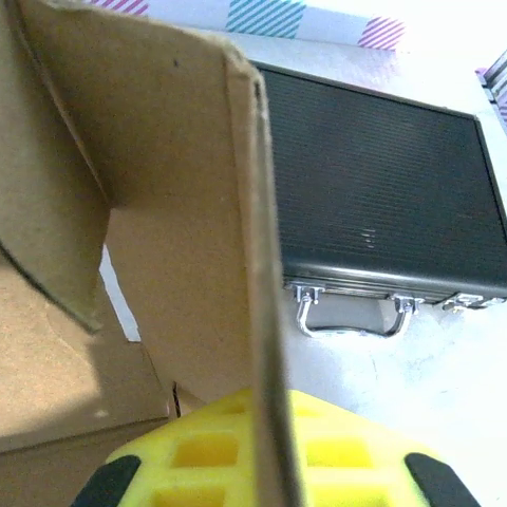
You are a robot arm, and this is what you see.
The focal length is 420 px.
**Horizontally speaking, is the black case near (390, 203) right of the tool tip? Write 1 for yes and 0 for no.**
1

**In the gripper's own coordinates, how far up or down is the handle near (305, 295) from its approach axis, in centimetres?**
Down: 10.6 centimetres

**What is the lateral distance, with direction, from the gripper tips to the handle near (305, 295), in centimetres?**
Right: 3.1 centimetres

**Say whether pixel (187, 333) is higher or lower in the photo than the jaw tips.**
Higher

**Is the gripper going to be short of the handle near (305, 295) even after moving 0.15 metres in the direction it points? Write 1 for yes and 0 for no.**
1

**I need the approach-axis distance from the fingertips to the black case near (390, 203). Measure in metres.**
0.270 metres

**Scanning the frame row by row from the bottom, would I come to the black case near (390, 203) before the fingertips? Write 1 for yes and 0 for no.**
0

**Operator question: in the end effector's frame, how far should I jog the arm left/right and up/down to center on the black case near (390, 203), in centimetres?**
Right: 10.5 centimetres, down: 4.4 centimetres

